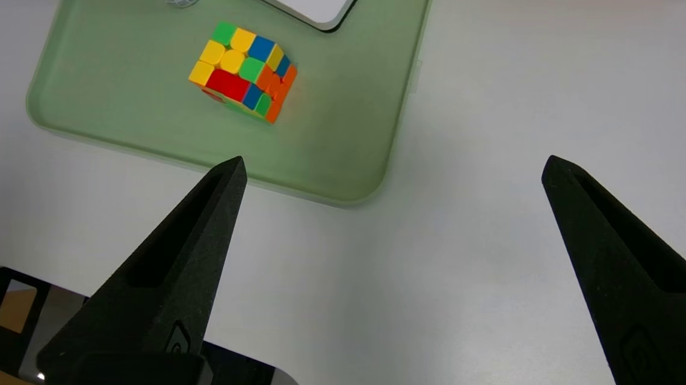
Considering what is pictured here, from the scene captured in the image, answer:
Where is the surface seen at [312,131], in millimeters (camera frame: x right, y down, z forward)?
(-26, -54, 344)

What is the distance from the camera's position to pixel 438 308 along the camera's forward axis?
302 mm

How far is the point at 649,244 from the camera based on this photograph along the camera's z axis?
0.080 meters

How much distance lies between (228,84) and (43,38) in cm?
28.2

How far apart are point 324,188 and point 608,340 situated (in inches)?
10.42

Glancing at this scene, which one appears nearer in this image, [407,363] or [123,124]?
[407,363]

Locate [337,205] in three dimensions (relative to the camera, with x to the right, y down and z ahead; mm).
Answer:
(-4, 11, 331)

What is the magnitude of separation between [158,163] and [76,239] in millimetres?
110

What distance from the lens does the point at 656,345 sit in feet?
0.224

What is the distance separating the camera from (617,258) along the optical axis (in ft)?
0.265

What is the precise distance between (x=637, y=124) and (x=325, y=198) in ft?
0.822

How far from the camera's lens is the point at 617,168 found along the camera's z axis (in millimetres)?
287

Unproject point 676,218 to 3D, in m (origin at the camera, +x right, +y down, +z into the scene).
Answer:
(0.245, 0.019, 0.274)

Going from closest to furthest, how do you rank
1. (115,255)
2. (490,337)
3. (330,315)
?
(490,337) < (330,315) < (115,255)

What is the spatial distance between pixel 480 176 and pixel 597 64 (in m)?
0.130

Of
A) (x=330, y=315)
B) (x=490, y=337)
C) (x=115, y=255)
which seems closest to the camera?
(x=490, y=337)

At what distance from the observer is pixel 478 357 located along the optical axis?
0.955ft

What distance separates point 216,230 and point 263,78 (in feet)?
0.768

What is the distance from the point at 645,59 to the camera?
0.293 m

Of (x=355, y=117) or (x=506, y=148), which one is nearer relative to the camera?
(x=506, y=148)

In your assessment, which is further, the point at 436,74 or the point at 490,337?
the point at 436,74

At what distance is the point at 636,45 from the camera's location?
11.65 inches

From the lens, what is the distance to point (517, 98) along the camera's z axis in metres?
0.311
